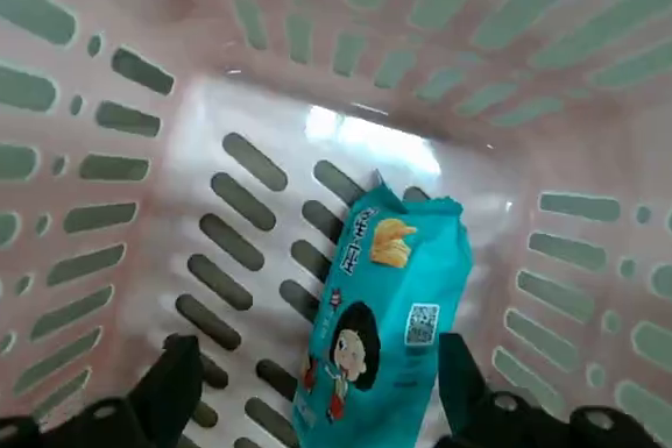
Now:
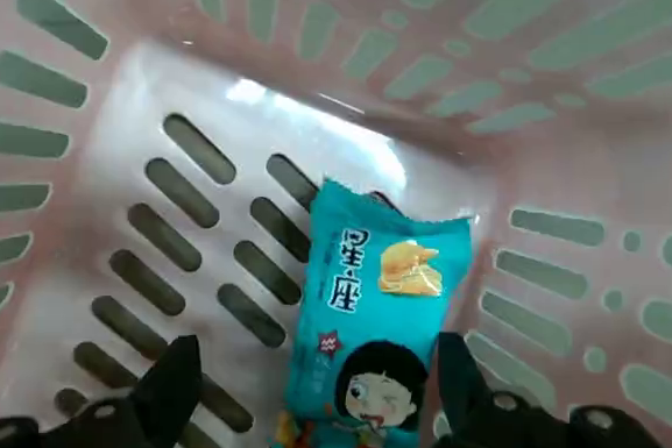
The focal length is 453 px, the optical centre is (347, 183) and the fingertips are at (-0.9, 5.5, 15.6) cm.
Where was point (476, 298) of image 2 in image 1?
[513, 278]
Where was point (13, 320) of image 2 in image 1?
[116, 314]
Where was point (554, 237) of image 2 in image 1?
[578, 217]
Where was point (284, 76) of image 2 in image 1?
[324, 92]
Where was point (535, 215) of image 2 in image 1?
[560, 198]
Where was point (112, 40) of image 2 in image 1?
[177, 77]
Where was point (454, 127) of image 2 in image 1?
[482, 124]
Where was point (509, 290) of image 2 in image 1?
[541, 268]
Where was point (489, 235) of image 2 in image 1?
[521, 219]
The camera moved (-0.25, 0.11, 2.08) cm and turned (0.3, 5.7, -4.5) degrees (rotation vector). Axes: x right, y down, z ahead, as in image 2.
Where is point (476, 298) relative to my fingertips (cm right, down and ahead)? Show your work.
In image 1: (513, 278)
Lens distortion: small
Without the rotation = (513, 278) rotated by (-0.3, -5.7, 4.5) degrees = (456, 288)
Disparity in x = 456 - 476 = -20 px
Pixels from centre = 456 - 347 = 109 px
Depth = (focal length · move right - pixels from centre · move ahead) / disparity = (453 · (-0.25) - 109 · 2.08) / (-20) = (-113.25 - 226.72) / (-20) = -339.97 / (-20) = 17.0 cm
Right of the camera = (x - centre x) · depth / focal length = (476 - 347) · 17.0 / 453 = 4.8 cm
Down from the camera = (y - centre y) · depth / focal length = (298 - 183) · 17.0 / 453 = 4.3 cm
Offset = (right, down, depth) - fingertips = (4.8, 4.3, 17.0) - (-0.9, 5.5, 15.6) = (5.7, -1.2, 1.4) cm
Would the fingertips close on that exact spot? no
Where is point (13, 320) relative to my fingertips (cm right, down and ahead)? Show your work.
In image 1: (116, 314)
Lens distortion: small
Without the rotation = (116, 314) rotated by (-0.3, -5.7, 4.5) degrees = (45, 303)
Disparity in x = 45 - 13 = 32 px
Pixels from centre = 45 - 347 = -302 px
Depth = (focal length · move right - pixels from centre · move ahead) / disparity = (453 · (-0.25) - (-302) · 2.08) / 32 = (-113.25 - (-628.16)) / 32 = 514.91 / 32 = 16.1 cm
Right of the camera = (x - centre x) · depth / focal length = (13 - 347) · 16.1 / 453 = -11.9 cm
Down from the camera = (y - centre y) · depth / focal length = (320 - 183) · 16.1 / 453 = 4.9 cm
Offset = (right, down, depth) - fingertips = (-11.9, 4.9, 16.1) - (-0.9, 5.5, 15.6) = (-11.0, -0.6, 0.5) cm
Would the fingertips close on that exact spot? no
